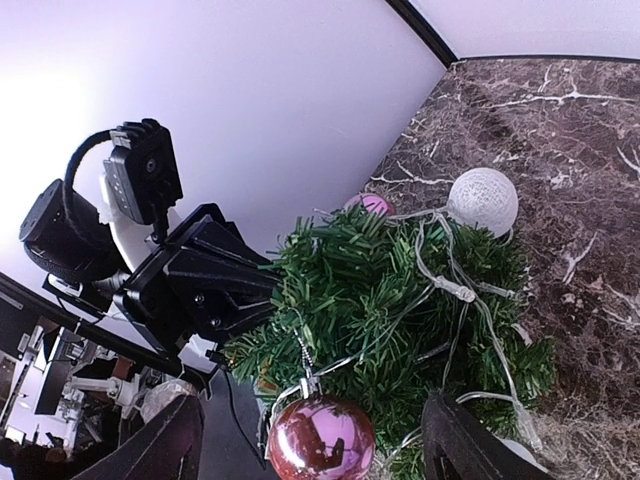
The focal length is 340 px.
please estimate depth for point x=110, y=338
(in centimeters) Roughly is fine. Around 69 cm
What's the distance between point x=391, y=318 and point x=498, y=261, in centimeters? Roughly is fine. Around 10 cm
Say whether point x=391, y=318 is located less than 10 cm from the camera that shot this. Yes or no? No
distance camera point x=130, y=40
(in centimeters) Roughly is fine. Around 50 cm
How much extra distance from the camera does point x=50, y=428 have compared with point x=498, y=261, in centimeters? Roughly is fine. Around 220 cm
